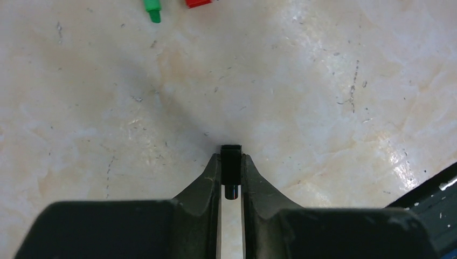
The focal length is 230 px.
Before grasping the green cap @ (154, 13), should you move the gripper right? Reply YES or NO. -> NO
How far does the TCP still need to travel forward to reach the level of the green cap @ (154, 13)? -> 36 mm
